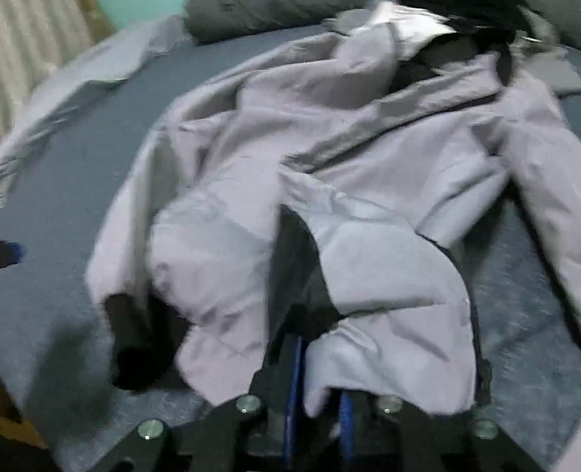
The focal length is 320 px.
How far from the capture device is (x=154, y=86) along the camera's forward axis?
0.796 meters

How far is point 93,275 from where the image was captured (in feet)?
0.658

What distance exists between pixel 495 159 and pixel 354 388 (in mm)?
287

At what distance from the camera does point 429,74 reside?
1.298 ft

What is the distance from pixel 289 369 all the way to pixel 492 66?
1.592 ft

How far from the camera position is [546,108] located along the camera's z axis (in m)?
0.284

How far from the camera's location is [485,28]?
0.344 meters

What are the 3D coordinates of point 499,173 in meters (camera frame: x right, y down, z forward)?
(0.196, -0.064, 0.246)

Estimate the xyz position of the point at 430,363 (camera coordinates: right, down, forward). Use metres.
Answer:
(0.043, 0.039, 0.084)

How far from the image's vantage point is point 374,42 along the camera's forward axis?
353mm

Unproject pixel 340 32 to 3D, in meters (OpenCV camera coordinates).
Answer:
(0.114, -0.515, 0.661)

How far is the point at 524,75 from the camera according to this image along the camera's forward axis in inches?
12.94

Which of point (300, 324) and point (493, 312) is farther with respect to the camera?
point (493, 312)

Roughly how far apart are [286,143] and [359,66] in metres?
0.137

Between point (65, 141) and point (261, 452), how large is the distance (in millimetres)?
1024

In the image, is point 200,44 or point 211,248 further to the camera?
point 200,44

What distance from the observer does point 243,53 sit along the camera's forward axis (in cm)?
75.6

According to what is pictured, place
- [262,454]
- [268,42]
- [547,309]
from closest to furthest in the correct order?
[262,454], [547,309], [268,42]

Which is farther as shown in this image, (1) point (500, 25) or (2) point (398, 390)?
(1) point (500, 25)

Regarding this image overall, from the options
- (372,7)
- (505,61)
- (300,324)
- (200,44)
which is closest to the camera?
(300,324)

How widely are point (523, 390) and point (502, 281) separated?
91mm

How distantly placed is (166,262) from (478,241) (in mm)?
252

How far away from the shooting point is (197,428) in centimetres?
6.7
